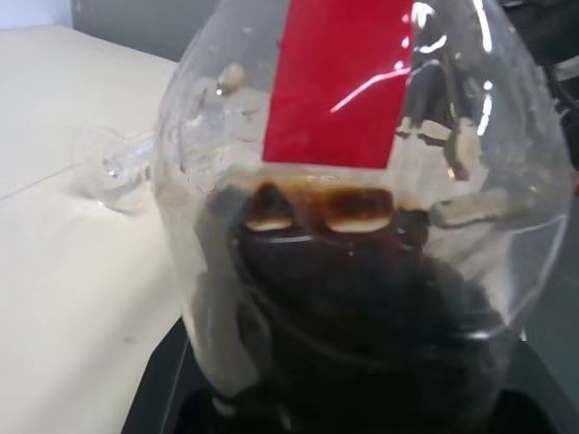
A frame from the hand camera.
Q1. Work out how far point <98, 229> is from the camera's viewpoint. Answer in meters. Leave out the unit.
A1. 0.288

Q2. which is nearer, point <101, 430> or point <47, 329>
A2. point <101, 430>

Q3. Give the depth of point <27, 422> relative to the camera. Answer in meters. Leave out the unit.
A3. 0.174

Q4. Would you say point <91, 280> or point <121, 173> is farther from the camera?
A4. point <121, 173>

Q5. Tell me the distance from the camera to point <17, 259>. Answer in meters. Leave out the unit.
A5. 0.249

Q6. How far is point <101, 430> located from point <121, 173> (meters)? Leave out the unit.
A6. 0.222

